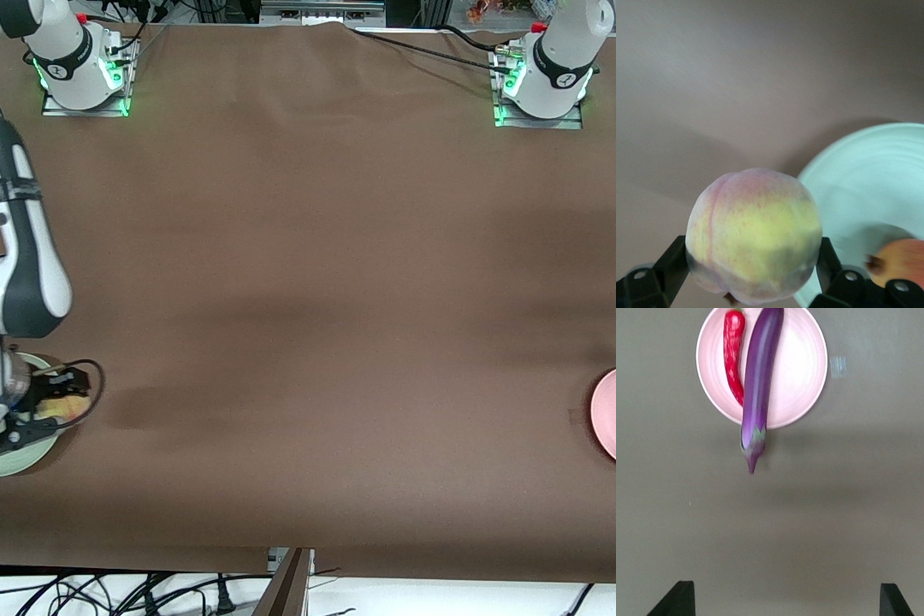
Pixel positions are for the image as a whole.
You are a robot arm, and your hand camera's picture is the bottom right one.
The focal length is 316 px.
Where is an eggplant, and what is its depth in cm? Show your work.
Position in the image: (761, 361)
Edges: (744, 383), (769, 387)
Size in pixels = sqrt((769 - 744)**2 + (387 - 383)**2) = 25 px
Physical size ~ 3.6 cm
Depth = focal length * physical size / size in pixels = 316 * 3.6 / 25 = 45.5 cm
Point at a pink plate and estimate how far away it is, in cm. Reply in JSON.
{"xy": [802, 369], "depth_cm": 48.5}
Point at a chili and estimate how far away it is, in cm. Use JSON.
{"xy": [734, 350], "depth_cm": 46.4}
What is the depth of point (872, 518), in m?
0.549
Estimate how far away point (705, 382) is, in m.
0.477
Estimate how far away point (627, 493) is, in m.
0.566
